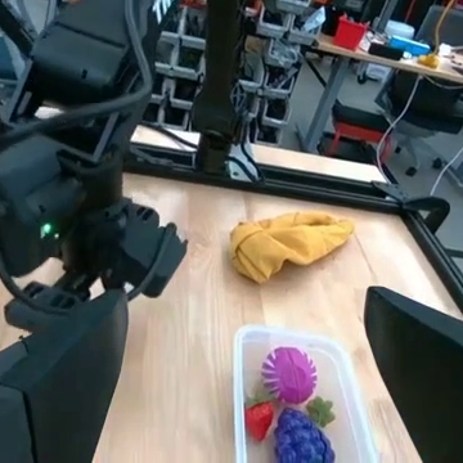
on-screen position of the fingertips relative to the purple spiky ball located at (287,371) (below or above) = above
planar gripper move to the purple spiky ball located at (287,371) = right 70 mm; down 210 mm
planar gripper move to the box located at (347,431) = right 122 mm; down 249 mm
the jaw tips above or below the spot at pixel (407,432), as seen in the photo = above
